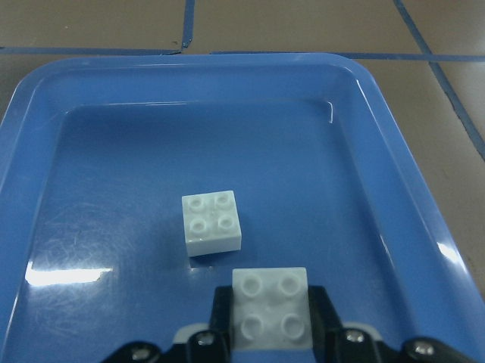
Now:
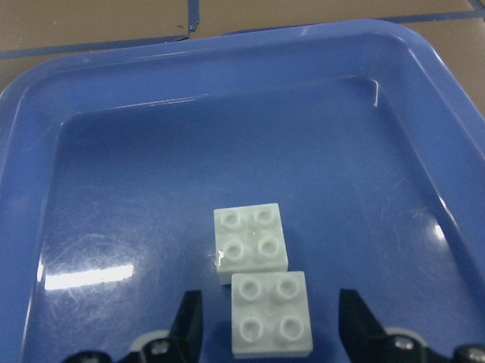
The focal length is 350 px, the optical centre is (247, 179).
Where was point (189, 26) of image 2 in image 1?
[183, 43]
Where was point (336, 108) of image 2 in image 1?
[296, 122]
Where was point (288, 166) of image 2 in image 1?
[251, 164]
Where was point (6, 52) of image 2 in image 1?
[21, 48]
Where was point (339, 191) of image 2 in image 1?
[289, 187]
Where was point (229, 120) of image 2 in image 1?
[208, 123]
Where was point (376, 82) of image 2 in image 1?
[331, 104]
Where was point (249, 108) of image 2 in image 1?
[225, 115]
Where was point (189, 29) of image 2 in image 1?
[182, 46]
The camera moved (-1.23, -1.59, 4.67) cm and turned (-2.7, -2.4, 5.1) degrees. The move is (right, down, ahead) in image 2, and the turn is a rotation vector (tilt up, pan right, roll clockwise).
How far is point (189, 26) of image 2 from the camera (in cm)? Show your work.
In image 1: (183, 43)
Lens distortion: small
Corrected for the turn = (183, 43) rotated by (2.7, 2.4, -5.1) degrees = (184, 30)
Shift in x = 184 - 189 = -5 px, too small to triangulate
Depth by eye ≈ 29.5 cm
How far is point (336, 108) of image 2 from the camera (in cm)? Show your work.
In image 1: (296, 122)
Lens distortion: small
Corrected for the turn = (296, 122) rotated by (2.7, 2.4, -5.1) degrees = (305, 100)
Shift in x = 305 - 336 = -31 px
Pixels from centre = 305 - 247 = 58 px
Depth = (focal length · move right - pixels from centre · move ahead) / shift = (350 · (-1.23) - 58 · 4.67) / (-31) = (-430.5 - 270.86) / (-31) = -701.36 / (-31) = 22.6 cm
